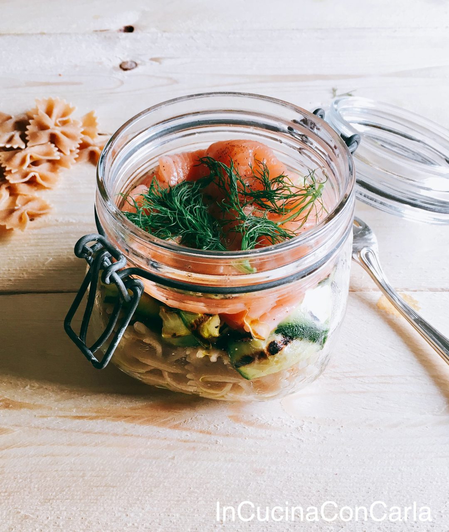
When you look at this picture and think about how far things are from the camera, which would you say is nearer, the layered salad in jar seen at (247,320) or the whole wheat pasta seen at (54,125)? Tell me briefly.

The layered salad in jar, by the look of it.

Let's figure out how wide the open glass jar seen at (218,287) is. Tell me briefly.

It measures about 100 millimeters.

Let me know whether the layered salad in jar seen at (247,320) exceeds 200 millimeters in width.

No

